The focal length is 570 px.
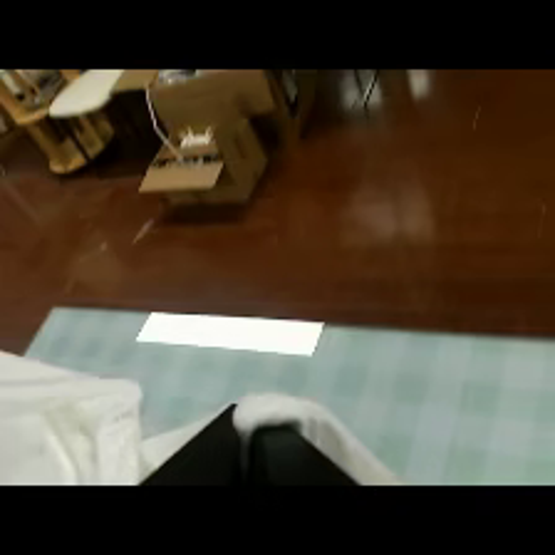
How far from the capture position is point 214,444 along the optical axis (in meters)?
0.155
